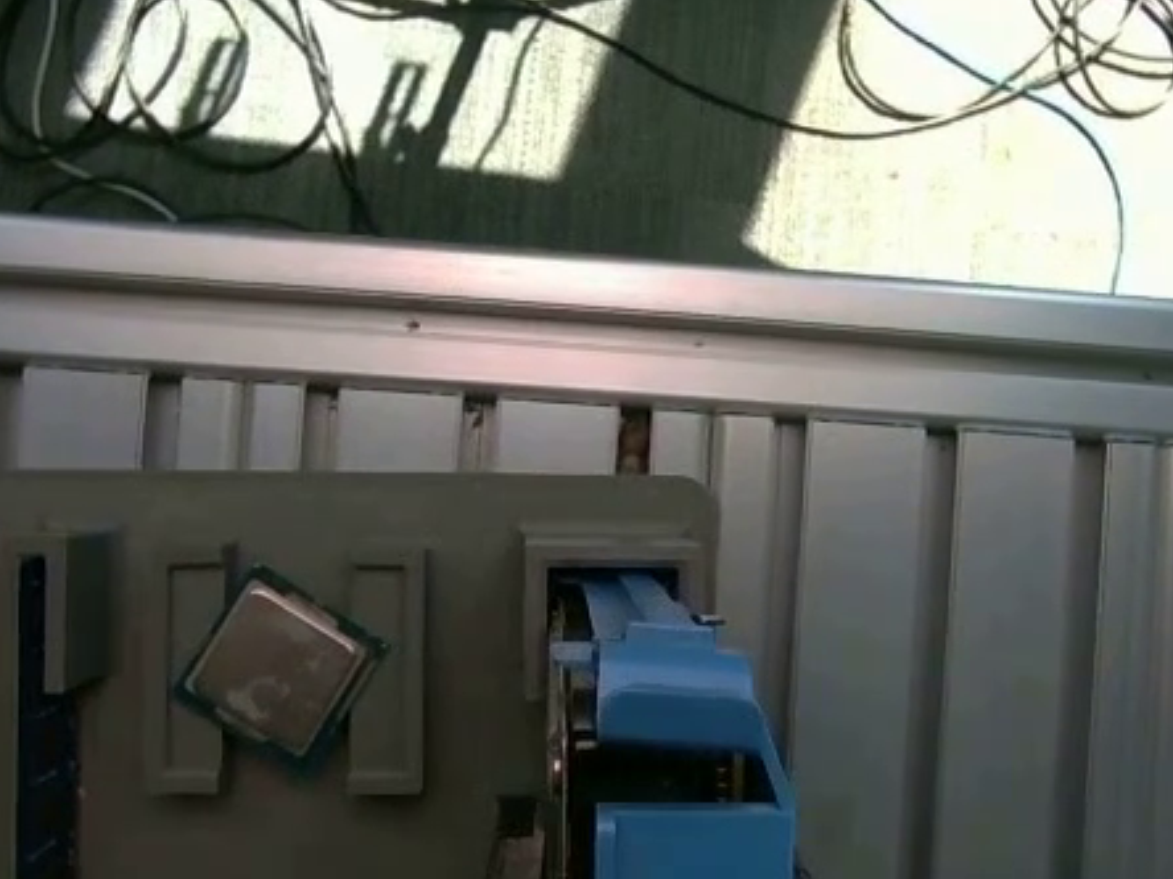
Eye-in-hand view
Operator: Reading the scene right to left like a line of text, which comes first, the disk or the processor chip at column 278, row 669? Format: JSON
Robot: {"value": "the disk"}
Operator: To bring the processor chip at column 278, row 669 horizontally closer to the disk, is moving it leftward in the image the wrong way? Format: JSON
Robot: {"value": "yes"}
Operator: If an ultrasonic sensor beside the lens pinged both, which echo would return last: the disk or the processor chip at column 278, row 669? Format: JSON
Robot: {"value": "the processor chip"}
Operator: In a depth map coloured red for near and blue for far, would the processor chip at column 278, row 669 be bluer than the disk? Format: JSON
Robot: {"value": "yes"}
